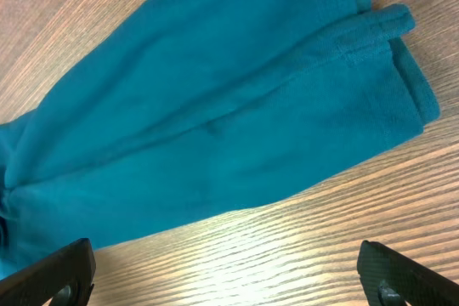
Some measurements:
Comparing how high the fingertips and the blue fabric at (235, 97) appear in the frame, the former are lower.
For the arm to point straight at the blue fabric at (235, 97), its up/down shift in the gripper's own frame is 1.8 cm up.
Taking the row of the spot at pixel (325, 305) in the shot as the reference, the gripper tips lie above it.
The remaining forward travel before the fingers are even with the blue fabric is 15.5 cm.
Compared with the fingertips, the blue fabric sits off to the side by 0.2 cm to the right.
